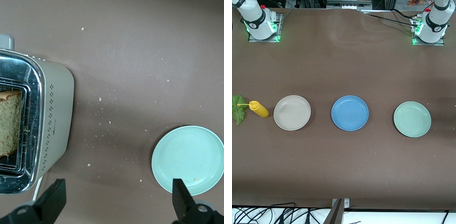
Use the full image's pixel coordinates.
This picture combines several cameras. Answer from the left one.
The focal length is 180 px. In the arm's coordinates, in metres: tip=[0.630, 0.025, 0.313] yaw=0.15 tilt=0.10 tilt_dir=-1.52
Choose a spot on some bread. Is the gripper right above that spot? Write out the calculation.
Bread: pixel (0, 124)
Where the gripper would land: (128, 114)
Offset right in the image ≈ -0.194 m
Offset up in the image ≈ 0.027 m (measured in the arm's xy plane; from this camera angle, the point appears below the landing spot)
Image right, in the arm's axes = (cos(yaw), sin(yaw)) = (cos(0.15), sin(0.15)) = (0.989, 0.149)
Image up, in the arm's axes = (-sin(yaw), cos(yaw)) = (-0.149, 0.989)
Move = offset right × image right + offset up × image up = -0.194 × (0.989, 0.149) + 0.027 × (-0.149, 0.989) = (-0.196, -0.002) m
Target = tip + move = (0.630, 0.025) + (-0.196, -0.002) = (0.434, 0.023) m
Length of the move = √((-0.196)² + (-0.002)²) = 0.196 m
Lined up (within 0.02 m)? 0.196 ≥ 0.02, so no
